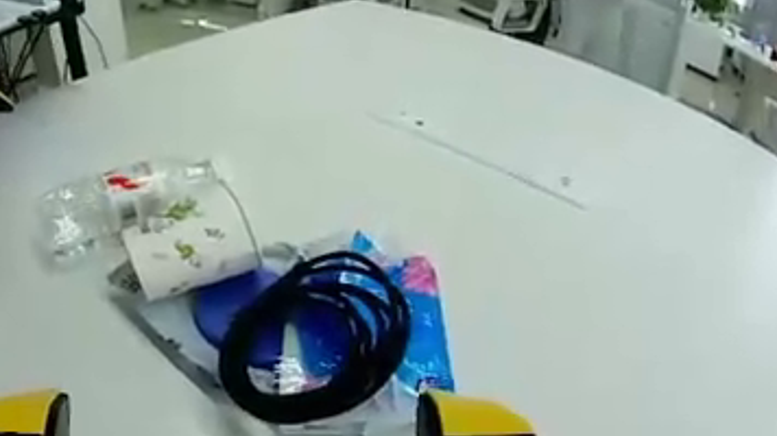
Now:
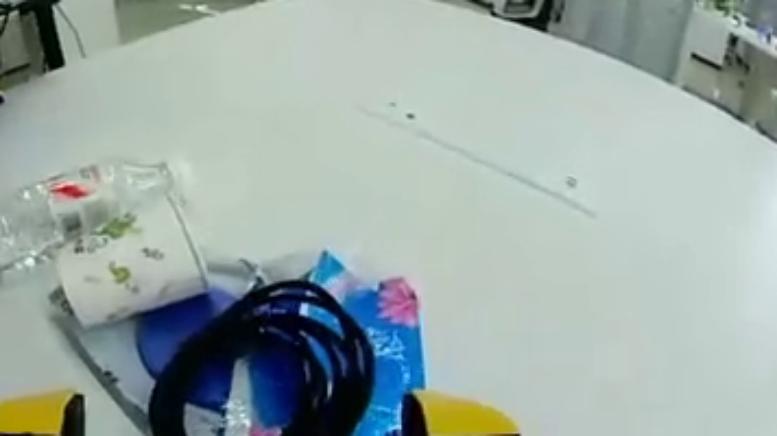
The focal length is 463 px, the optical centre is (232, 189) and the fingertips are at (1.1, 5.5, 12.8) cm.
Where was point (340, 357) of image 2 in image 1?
[382, 313]
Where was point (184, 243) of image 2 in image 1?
[241, 224]
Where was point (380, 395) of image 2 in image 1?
[414, 348]
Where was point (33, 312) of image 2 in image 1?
[91, 292]
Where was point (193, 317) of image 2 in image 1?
[242, 291]
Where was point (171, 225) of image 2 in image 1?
[230, 209]
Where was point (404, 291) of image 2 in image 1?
[425, 267]
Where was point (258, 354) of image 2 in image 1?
[305, 317]
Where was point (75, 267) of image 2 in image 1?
[143, 245]
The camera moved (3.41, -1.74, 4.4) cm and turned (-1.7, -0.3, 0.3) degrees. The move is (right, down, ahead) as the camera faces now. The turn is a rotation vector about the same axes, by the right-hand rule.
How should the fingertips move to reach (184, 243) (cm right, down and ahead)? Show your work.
In image 1: (241, 224)
Lens distortion: small
Without the rotation = (241, 224) rotated by (1.7, 0.3, -0.3) degrees = (244, 210)
Parallax in x = 244 − 184 = 60 px
Pixels from centre = 244 − 232 = 12 px
Depth = (focal length × move right − pixels from centre × move ahead) / parallax = (463 × 3.41 − 12 × 4.4) / 60 = (1578.83 − 52.8) / 60 = 1526.03 / 60 = 25.4 cm
Right of the camera = (x − centre x) × depth / focal length = (184 − 232) × 25.4 / 463 = -2.6 cm
Down from the camera = (y − centre y) × depth / focal length = (243 − 189) × 25.4 / 463 = 3.0 cm
Offset = (right, down, depth) − fingertips = (-2.6, 3.0, 25.4) − (1.1, 5.5, 12.8) = (-3.7, -2.5, 12.6) cm
Would closing now pinch that exact spot? no
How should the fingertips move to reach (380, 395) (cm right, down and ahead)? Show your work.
In image 1: (414, 348)
Lens distortion: too large to triangulate
Depth ≈ 20.5 cm
Right of the camera ≈ 7.4 cm
Down from the camera ≈ 10.3 cm
Offset = (right, down, depth) − fingertips = (7.4, 10.3, 20.5) − (1.1, 5.5, 12.8) = (6.3, 4.8, 7.7) cm
Would closing now pinch that exact spot? no
